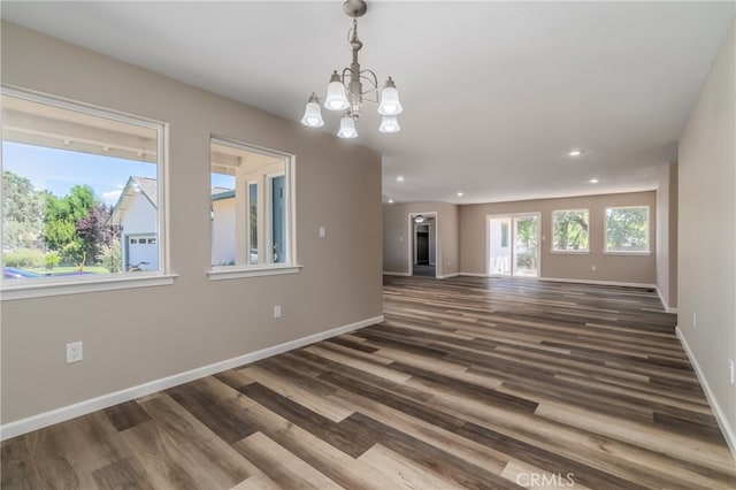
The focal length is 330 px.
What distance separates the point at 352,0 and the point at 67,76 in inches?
74.9

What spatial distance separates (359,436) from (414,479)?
0.44 metres

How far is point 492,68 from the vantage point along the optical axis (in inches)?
91.7

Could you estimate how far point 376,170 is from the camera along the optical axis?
454cm

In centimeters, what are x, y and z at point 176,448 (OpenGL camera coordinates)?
(-106, -112, -183)

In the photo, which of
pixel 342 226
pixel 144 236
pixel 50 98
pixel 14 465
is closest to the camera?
pixel 14 465

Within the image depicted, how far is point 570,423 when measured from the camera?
2049 millimetres

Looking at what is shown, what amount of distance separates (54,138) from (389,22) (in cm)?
226

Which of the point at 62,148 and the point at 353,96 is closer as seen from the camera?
the point at 353,96

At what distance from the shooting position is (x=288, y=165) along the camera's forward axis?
3514 mm

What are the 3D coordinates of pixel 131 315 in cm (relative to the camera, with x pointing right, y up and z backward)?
(-170, -51, -238)

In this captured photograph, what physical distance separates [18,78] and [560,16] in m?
3.11

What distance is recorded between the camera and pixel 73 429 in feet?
6.59

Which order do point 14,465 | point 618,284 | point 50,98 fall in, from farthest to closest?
point 618,284, point 50,98, point 14,465

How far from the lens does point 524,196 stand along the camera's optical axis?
8.55 meters

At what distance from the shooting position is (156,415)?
216cm

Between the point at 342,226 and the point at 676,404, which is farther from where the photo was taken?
the point at 342,226

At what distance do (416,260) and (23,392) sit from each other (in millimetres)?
10577

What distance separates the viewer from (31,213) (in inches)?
81.7

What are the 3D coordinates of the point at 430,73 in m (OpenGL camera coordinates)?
(0.46, 1.25, -2.41)

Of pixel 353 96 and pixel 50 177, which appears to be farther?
pixel 50 177

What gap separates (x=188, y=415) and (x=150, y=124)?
2.11 m

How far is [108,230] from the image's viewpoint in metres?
2.38
